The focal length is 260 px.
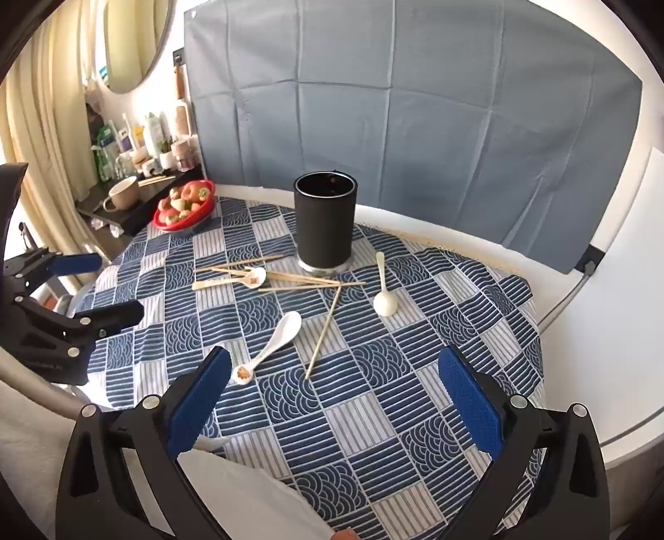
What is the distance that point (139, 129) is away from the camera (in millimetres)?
657

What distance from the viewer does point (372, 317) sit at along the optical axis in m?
0.420

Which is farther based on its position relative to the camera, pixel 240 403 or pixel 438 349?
pixel 438 349

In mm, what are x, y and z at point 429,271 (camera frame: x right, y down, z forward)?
(197, 3, 496)

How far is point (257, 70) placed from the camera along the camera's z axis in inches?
18.45

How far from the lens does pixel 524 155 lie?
0.390 meters

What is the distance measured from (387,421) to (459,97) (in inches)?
22.86

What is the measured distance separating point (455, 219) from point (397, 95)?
32.2 cm

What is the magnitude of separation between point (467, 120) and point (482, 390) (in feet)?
1.729

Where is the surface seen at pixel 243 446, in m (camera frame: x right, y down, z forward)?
(-0.117, 0.231, 0.266)

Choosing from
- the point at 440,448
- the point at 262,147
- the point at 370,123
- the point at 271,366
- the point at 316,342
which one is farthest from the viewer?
the point at 262,147

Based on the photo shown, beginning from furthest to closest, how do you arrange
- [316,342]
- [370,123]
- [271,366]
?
[370,123] > [316,342] > [271,366]

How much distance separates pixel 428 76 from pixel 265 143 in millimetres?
439

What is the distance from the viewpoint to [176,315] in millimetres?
405

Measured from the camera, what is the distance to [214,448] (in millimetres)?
257

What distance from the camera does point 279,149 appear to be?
612 millimetres

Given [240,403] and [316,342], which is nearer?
[240,403]

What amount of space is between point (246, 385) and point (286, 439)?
98 mm

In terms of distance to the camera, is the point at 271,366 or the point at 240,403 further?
the point at 271,366

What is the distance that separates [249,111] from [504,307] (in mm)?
759

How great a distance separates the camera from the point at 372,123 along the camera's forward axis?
0.489 m

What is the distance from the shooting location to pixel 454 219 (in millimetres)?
570

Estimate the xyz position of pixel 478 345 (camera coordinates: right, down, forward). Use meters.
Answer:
(0.252, 0.127, 0.376)
